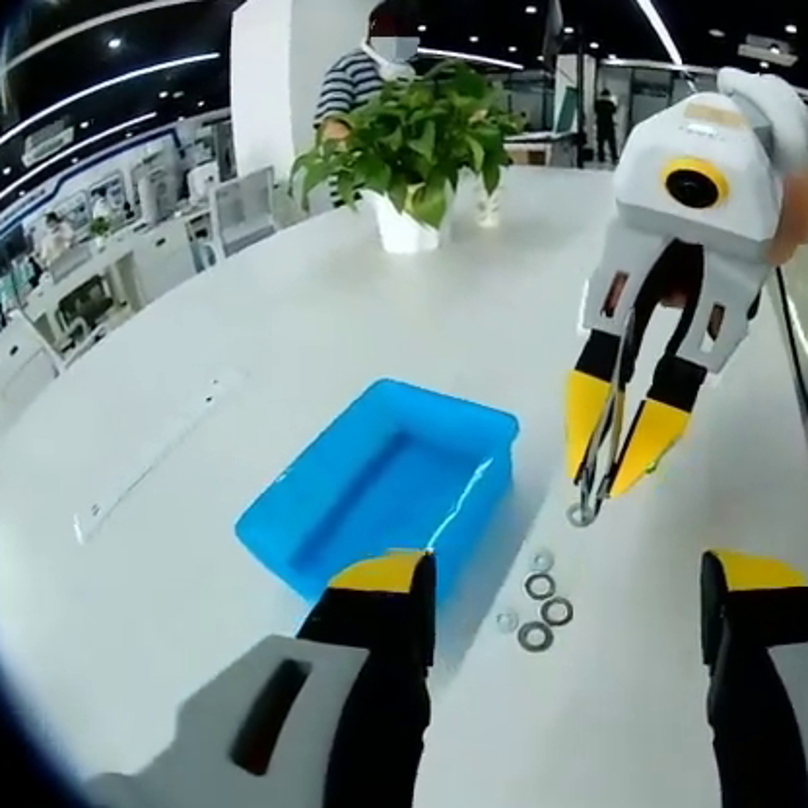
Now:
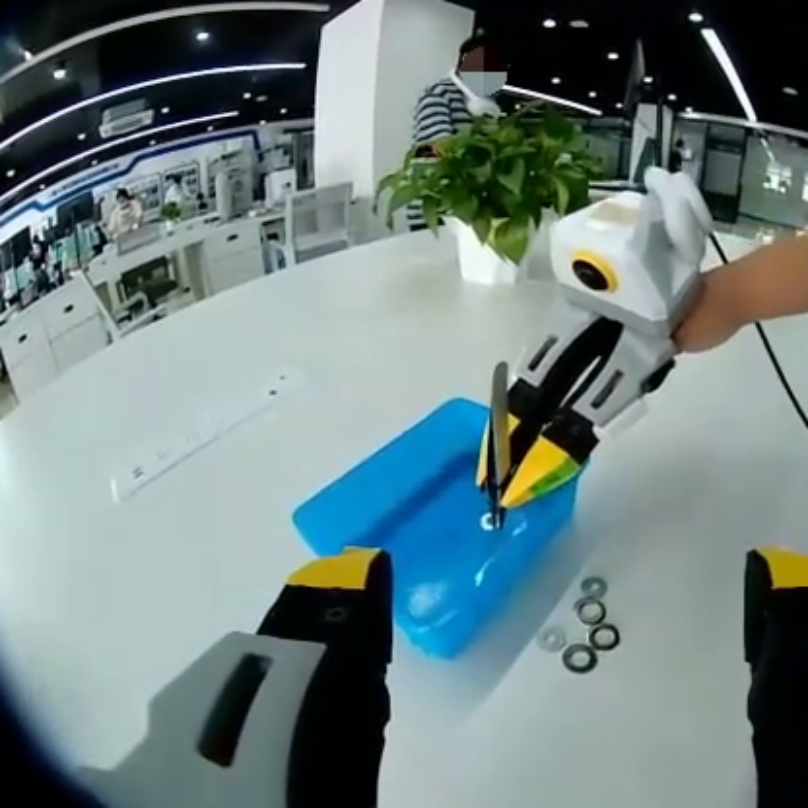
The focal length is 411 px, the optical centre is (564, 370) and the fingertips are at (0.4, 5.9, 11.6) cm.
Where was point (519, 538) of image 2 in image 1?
[461, 515]
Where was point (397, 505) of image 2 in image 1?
[338, 499]
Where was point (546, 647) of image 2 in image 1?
[500, 628]
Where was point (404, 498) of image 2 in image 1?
[345, 489]
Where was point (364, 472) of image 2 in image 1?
[300, 470]
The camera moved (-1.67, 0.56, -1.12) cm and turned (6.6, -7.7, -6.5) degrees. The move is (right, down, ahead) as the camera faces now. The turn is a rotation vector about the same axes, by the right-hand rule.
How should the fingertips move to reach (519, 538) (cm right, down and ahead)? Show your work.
In image 1: (461, 515)
Lens distortion: too large to triangulate
Depth ~ 21.4 cm
Right of the camera ~ -2.5 cm
Down from the camera ~ 9.4 cm
Offset = (right, down, depth) - fingertips = (-2.5, 9.4, 21.4) - (0.4, 5.9, 11.6) = (-2.9, 3.5, 9.8) cm
Between the fingers? no
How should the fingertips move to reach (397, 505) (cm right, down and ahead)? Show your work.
In image 1: (338, 499)
Lens distortion: too large to triangulate
Depth ~ 26.8 cm
Right of the camera ~ -12.1 cm
Down from the camera ~ 9.8 cm
Offset = (right, down, depth) - fingertips = (-12.1, 9.8, 26.8) - (0.4, 5.9, 11.6) = (-12.5, 3.9, 15.2) cm
Between the fingers? no
